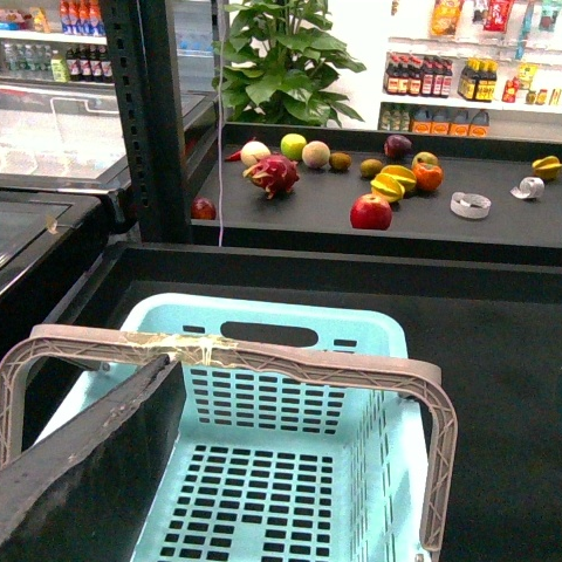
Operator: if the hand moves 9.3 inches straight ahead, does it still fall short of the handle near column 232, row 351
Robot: Nope.
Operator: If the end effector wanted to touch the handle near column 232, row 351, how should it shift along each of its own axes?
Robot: Left: 2.5 inches, then down: 4.1 inches, then forward: 5.6 inches.
